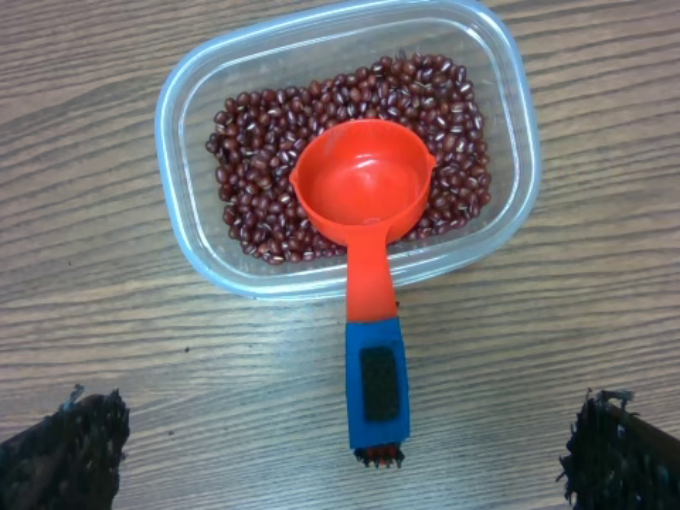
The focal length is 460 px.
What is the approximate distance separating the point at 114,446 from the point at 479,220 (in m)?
0.169

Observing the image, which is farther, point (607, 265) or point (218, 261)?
point (607, 265)

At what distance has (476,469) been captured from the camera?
0.863ft

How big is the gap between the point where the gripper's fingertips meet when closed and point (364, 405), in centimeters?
7.4

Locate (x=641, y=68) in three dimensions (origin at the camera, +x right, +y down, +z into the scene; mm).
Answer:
(170, -105, 251)

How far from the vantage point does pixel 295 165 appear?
0.237m

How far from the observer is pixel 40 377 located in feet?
0.930

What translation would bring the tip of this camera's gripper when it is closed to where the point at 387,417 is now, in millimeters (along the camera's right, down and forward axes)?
(14, 23, 69)

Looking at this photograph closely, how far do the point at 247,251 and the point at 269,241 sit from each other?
0.013 metres

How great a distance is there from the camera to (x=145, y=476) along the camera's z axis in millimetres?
279

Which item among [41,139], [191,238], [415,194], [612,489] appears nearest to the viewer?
[612,489]

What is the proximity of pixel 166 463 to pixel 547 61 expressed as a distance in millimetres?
324

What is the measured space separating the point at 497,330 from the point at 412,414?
0.069m

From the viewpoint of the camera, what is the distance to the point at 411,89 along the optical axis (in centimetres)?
22.6

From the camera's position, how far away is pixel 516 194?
19.1 cm

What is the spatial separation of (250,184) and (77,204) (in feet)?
0.397

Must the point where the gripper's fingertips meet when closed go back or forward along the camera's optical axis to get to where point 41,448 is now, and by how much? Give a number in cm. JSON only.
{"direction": "back", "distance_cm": 2.3}

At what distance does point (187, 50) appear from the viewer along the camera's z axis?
27.2 cm

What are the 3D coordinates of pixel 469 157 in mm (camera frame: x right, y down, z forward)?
(63, -47, 222)

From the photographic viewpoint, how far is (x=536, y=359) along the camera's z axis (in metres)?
0.259

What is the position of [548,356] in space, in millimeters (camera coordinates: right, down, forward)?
(119, 58, 258)

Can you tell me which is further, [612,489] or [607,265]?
[607,265]

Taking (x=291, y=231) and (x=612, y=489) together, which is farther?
(x=291, y=231)

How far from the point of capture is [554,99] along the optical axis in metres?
0.255

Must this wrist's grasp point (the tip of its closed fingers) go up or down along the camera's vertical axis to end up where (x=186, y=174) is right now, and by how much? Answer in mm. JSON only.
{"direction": "up", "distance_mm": 70}

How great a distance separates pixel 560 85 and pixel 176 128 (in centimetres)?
20.7

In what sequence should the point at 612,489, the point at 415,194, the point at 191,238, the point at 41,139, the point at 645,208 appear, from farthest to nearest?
the point at 41,139 > the point at 645,208 > the point at 415,194 > the point at 191,238 > the point at 612,489
